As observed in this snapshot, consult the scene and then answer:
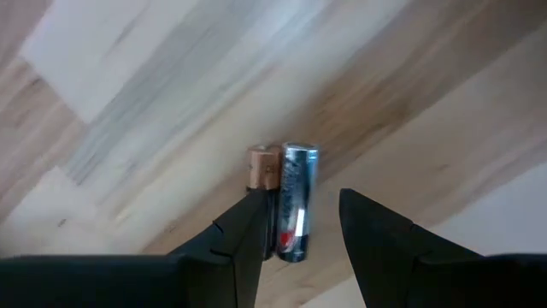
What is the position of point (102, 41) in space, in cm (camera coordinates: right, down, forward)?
(-7.2, -4.8, 11.4)

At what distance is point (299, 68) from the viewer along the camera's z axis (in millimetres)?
106

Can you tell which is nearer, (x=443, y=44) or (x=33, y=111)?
(x=443, y=44)

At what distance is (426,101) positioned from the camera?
0.103 m

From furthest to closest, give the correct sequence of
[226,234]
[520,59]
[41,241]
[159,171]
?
[41,241], [159,171], [520,59], [226,234]

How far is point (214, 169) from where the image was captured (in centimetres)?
12.3

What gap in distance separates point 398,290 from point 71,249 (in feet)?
0.538

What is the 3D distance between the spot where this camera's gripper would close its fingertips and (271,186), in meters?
0.015

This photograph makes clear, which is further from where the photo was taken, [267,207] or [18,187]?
[18,187]

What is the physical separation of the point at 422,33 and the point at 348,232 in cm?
7.4

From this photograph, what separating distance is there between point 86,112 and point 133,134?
2.4cm

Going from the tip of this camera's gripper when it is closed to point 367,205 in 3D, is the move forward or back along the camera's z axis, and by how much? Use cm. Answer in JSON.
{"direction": "back", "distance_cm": 2.2}

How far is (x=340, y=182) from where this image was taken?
0.116 metres

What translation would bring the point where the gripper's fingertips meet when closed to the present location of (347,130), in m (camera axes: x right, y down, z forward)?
(0.018, -0.029, 0.000)

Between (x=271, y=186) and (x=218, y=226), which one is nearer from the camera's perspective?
(x=218, y=226)

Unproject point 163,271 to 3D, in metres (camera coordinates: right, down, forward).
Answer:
(-0.014, 0.015, 0.035)

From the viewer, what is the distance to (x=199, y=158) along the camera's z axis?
12.3cm

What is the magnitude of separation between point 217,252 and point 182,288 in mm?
24

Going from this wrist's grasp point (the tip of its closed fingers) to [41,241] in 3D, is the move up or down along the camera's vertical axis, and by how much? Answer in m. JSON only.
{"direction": "down", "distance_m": 0.027}

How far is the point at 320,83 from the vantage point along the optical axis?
0.349ft

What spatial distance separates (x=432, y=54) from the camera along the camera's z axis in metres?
0.098

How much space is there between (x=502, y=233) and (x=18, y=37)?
0.723 ft

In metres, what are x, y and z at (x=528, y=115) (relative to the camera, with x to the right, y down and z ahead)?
(0.091, -0.015, 0.099)

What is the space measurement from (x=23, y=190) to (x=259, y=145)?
0.420ft

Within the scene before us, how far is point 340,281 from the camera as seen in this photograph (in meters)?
0.129

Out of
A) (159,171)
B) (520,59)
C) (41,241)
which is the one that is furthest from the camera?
(41,241)

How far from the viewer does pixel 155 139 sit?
4.84 inches
